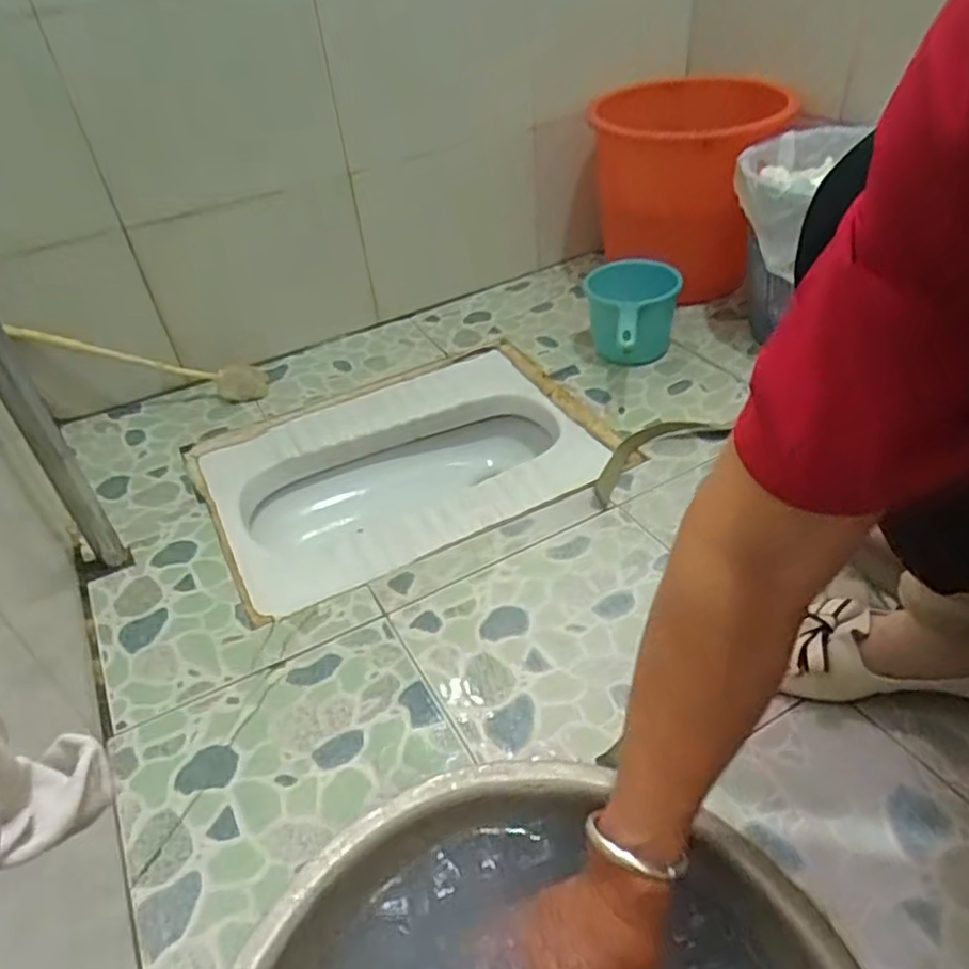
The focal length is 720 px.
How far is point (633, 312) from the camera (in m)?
0.958
